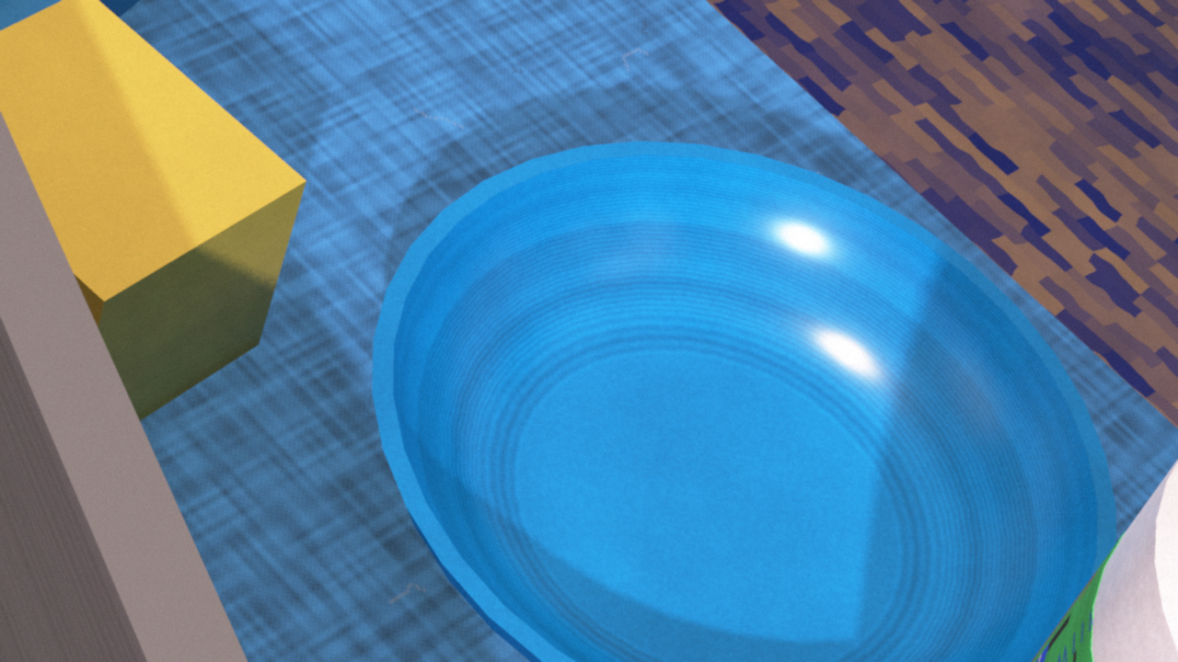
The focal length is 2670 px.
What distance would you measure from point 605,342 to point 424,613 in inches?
2.33

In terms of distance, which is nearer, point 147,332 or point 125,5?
point 147,332

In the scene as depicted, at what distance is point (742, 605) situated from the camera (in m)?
0.390

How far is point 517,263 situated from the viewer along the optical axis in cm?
40.8

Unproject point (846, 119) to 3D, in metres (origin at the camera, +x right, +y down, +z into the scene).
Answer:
(0.184, -0.152, 1.914)

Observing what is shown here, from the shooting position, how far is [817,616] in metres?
0.393

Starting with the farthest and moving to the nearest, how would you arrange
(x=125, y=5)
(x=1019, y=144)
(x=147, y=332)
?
1. (x=1019, y=144)
2. (x=125, y=5)
3. (x=147, y=332)

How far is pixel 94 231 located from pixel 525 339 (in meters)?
0.076

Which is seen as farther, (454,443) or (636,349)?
(636,349)

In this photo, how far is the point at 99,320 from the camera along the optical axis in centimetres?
35.4

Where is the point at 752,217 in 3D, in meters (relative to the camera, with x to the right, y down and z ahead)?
(0.026, -0.018, 0.424)

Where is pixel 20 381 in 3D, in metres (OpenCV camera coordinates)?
(-0.062, 0.005, 0.293)

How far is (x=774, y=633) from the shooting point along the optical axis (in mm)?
388

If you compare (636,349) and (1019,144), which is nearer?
(636,349)

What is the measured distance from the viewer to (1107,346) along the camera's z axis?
183.5cm

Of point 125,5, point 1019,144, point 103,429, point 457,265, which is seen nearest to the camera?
point 103,429

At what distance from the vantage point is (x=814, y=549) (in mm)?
401

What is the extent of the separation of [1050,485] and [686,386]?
0.058 meters

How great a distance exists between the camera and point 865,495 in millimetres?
411

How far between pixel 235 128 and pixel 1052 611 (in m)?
0.136

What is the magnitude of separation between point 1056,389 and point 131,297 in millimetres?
143

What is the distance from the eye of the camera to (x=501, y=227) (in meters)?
0.405

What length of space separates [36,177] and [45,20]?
31mm
